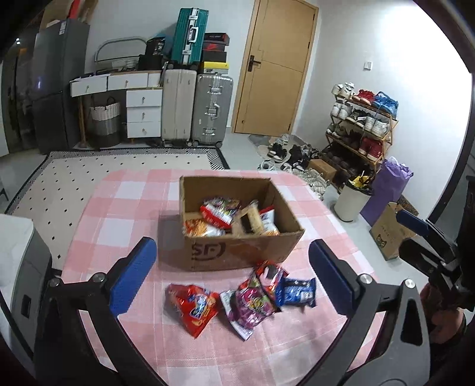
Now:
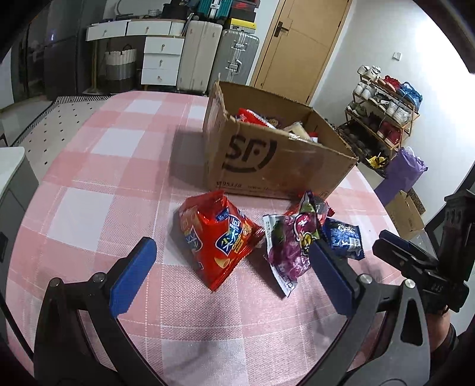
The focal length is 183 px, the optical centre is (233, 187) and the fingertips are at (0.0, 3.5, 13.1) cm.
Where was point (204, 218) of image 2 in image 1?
[181, 300]
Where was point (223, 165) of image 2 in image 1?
[192, 258]
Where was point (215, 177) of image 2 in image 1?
[189, 264]
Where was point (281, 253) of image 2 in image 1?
[236, 313]
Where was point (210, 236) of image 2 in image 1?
[186, 310]
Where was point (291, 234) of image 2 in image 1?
[240, 303]
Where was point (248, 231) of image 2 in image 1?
[212, 302]
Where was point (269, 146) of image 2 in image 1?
[220, 245]
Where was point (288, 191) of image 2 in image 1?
[249, 261]
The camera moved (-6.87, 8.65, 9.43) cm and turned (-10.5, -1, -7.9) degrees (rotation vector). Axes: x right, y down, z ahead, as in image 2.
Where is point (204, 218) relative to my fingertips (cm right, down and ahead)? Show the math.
Match in image 1: (181, 300)
Lens distortion: too large to triangulate
Depth by eye ≈ 17.2 cm
Right of the camera = (x - centre x) × depth / focal length = (204 - 233) × 17.2 / 183 = -2.7 cm
Down from the camera = (y - centre y) × depth / focal length = (218 - 187) × 17.2 / 183 = 2.9 cm
From the fingertips = (right, down, depth) - fingertips = (-2.7, 2.9, 17.2) - (0.0, 3.5, 13.1) = (-2.7, -0.6, 4.1) cm
Between the fingers? no
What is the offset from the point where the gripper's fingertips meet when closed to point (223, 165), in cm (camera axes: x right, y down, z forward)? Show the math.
Match in image 1: (192, 258)
Lens distortion: too large to triangulate
Depth by eye ≈ 22.5 cm
Right of the camera = (x - centre x) × depth / focal length = (223 - 233) × 22.5 / 183 = -1.2 cm
Down from the camera = (y - centre y) × depth / focal length = (165 - 187) × 22.5 / 183 = -2.7 cm
From the fingertips = (right, down, depth) - fingertips = (-1.2, -2.7, 22.5) - (0.0, 3.5, 13.1) = (-1.2, -6.2, 9.4) cm
Between the fingers? no
